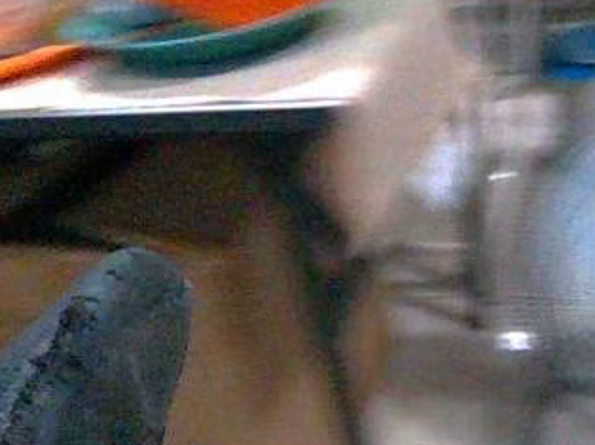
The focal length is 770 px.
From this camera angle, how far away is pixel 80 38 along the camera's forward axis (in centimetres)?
61.0

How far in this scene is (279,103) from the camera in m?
0.482

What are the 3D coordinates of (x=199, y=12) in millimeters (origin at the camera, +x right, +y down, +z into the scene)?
(-68, -150, 555)

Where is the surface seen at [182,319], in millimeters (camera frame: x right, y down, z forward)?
(-14, 12, 97)

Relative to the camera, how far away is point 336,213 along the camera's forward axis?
562mm

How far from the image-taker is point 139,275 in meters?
0.088

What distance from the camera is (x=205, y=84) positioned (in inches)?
21.55

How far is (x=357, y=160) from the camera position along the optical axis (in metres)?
0.522

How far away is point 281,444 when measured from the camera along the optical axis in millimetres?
856

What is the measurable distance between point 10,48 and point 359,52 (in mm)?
322

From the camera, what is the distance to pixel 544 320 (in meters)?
0.945

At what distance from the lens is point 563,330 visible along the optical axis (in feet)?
3.046

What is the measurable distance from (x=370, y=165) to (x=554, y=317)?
1.619 feet

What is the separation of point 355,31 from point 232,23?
96 millimetres

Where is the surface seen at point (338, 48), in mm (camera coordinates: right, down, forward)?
(31, -128, 561)
